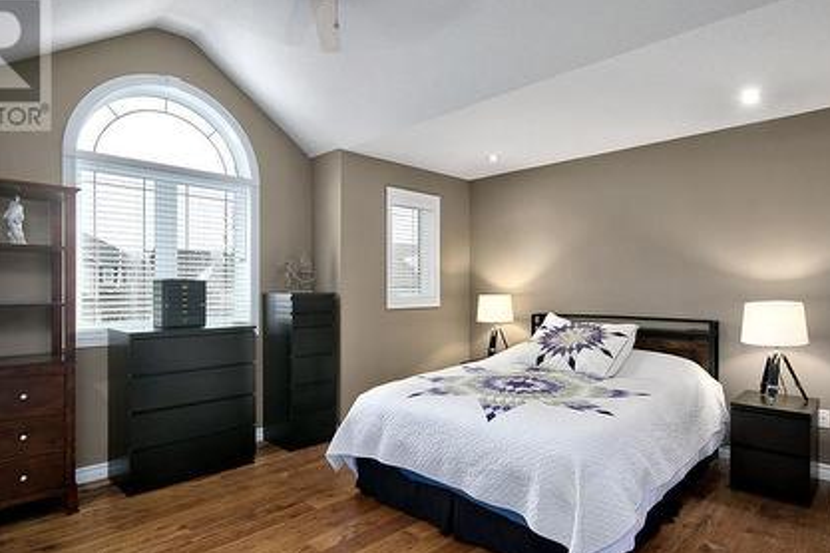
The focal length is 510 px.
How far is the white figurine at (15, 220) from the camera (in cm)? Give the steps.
Edges: (15, 196), (16, 244)
Physical size ≈ 25.7 cm
Apparent size = √((16 − 15)² + (244 − 196)²) = 48 px
Distance = focal length × physical size / apparent size = 510 × 25.7 / 48 = 273.1 cm
